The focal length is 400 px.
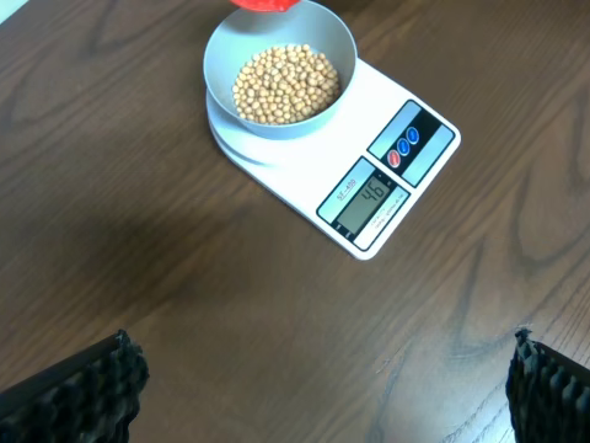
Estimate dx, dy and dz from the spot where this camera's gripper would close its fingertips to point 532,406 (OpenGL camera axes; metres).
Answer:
(0.047, -0.009, 0.008)

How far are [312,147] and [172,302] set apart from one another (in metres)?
0.179

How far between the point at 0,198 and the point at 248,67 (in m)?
0.263

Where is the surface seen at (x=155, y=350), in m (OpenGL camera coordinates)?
(-0.115, -0.107, -0.341)

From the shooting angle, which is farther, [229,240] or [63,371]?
[229,240]

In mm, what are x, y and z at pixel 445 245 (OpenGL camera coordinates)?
(133, -21, -341)

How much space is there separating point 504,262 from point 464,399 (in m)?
0.119

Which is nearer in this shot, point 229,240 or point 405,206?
point 405,206

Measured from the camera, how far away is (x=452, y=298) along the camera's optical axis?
0.328 m

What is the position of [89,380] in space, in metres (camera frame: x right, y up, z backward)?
(-0.041, -0.032, -0.083)

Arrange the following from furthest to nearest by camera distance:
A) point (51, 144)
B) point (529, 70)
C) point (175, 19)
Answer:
point (175, 19) → point (51, 144) → point (529, 70)

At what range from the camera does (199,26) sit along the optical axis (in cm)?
43.1

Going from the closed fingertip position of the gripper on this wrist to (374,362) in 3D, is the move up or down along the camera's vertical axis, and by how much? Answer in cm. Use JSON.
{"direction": "down", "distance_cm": 8.1}

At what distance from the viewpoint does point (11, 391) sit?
70 mm

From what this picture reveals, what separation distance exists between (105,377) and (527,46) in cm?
46.3

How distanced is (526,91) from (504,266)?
0.590ft

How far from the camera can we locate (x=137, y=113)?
1.335ft

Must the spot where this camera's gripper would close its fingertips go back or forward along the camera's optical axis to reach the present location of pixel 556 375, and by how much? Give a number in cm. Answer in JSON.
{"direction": "back", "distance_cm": 1.7}

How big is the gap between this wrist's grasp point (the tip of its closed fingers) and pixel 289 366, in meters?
0.247

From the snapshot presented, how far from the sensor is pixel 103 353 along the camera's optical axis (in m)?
0.088

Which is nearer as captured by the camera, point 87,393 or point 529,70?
point 87,393

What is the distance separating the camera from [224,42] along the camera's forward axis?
329mm

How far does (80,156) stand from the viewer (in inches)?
15.71

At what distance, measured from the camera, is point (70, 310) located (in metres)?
0.357

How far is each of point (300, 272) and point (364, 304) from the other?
0.200ft

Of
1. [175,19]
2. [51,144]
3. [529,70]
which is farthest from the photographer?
[175,19]

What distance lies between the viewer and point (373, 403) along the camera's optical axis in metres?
0.312
